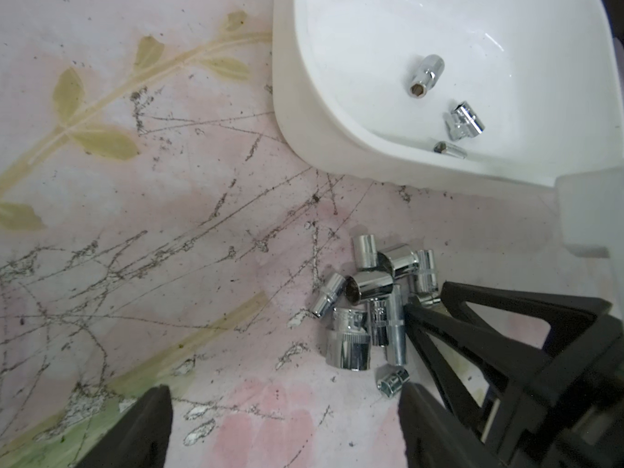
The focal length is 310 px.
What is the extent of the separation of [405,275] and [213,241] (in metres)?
0.118

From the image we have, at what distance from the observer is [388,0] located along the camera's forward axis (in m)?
0.230

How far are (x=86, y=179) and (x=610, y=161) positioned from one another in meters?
0.314

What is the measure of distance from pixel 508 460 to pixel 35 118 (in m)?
0.250

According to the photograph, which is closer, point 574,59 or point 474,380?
point 474,380

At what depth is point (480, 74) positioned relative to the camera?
265 millimetres

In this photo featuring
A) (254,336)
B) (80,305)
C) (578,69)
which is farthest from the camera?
(578,69)

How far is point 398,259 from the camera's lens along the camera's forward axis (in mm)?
191

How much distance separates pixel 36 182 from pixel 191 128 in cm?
7.4

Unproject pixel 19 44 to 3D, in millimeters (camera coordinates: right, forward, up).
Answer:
(-136, 130, 82)

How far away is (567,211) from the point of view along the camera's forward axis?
0.412 feet

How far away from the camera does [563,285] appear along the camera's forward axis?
0.923ft

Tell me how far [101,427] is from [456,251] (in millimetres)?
231

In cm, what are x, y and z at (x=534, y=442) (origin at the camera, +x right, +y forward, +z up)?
(9.0, 13.6, -8.0)

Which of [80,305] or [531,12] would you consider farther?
[531,12]

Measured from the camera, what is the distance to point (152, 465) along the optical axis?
0.269 ft

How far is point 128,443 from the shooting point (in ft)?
0.226

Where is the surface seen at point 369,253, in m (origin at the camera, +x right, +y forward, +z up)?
(0.033, 0.190, -0.011)

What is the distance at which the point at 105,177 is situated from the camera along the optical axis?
140 millimetres

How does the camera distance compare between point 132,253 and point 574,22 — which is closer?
point 132,253

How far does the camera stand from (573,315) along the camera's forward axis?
17.0 cm

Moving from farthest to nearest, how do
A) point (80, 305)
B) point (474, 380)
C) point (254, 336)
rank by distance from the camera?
point (474, 380)
point (254, 336)
point (80, 305)
